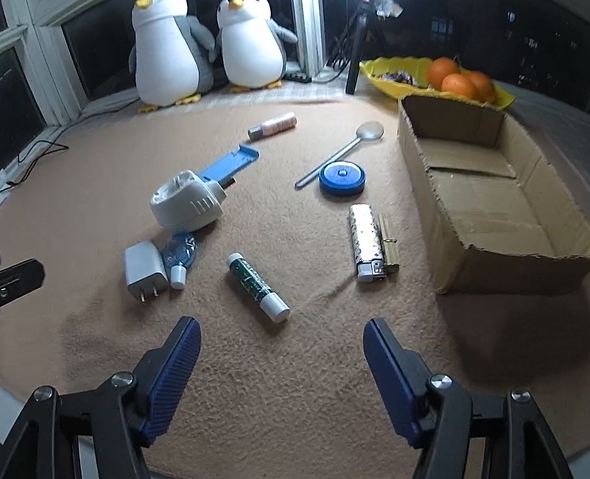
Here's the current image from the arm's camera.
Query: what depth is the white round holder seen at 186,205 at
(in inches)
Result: Around 9.7 in
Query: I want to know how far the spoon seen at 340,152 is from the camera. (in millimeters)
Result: Around 344 mm
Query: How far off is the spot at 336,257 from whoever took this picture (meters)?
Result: Around 0.249 m
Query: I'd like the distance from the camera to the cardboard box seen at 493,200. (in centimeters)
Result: Around 27.4 cm
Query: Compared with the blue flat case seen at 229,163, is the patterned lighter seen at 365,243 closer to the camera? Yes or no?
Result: Yes
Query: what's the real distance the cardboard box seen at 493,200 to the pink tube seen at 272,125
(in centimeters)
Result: Around 29.9 cm
